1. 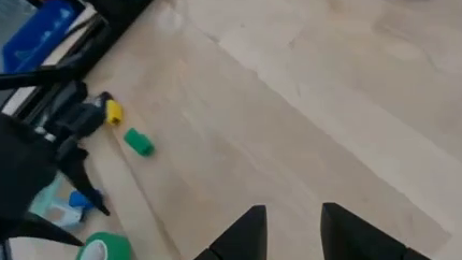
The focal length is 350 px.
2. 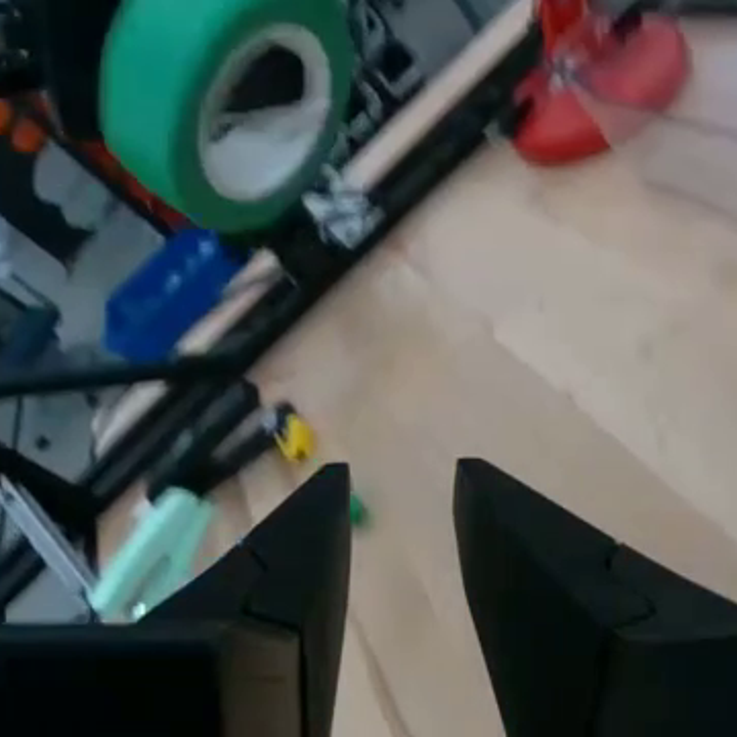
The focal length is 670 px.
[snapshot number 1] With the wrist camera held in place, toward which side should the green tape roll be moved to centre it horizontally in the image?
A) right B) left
A
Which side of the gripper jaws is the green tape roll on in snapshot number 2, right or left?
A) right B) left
B
